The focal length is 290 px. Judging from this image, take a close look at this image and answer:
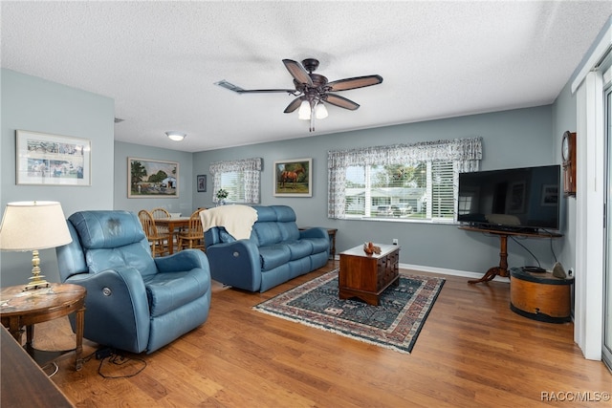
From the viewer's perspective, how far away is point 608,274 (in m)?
2.20

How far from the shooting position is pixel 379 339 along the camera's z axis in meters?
2.41

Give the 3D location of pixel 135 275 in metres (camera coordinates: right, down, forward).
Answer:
(-1.21, 0.51, 2.08)

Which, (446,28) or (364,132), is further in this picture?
(364,132)

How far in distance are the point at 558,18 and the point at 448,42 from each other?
2.20 ft

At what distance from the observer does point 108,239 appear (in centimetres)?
256

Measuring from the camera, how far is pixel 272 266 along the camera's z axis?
3684 millimetres

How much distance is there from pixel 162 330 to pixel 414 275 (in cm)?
341

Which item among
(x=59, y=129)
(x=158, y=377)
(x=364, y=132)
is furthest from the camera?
(x=364, y=132)

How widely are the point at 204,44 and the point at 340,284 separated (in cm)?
267

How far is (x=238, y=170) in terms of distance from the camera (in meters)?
6.76

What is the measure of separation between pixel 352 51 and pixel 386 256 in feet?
7.09

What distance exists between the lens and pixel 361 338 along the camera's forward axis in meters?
2.44

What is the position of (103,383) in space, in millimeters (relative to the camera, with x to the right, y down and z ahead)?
(-1278, 1136, 1855)

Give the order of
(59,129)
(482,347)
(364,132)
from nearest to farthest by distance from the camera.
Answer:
(482,347)
(59,129)
(364,132)

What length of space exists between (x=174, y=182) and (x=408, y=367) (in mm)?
6833

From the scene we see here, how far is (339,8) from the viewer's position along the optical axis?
1890mm

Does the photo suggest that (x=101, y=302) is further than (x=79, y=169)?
No

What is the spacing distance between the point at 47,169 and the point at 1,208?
1.76ft

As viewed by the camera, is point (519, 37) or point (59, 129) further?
point (59, 129)

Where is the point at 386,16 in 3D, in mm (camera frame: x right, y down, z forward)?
(544, -1261, 1975)

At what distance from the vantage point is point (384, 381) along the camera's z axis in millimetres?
1890

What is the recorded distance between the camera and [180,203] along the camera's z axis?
7.48m
